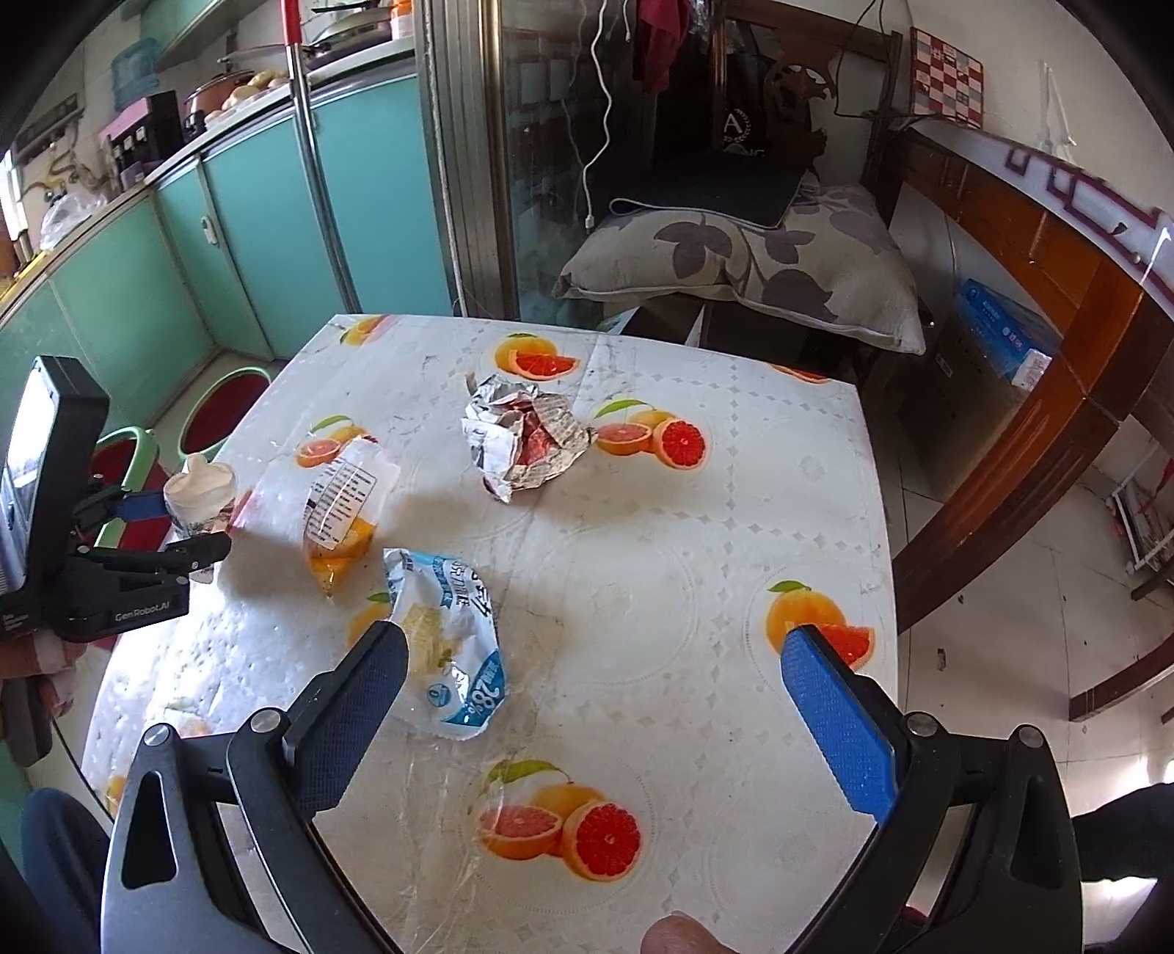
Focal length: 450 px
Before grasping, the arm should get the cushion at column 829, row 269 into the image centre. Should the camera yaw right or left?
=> right
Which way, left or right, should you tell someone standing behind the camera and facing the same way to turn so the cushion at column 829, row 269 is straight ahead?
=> right
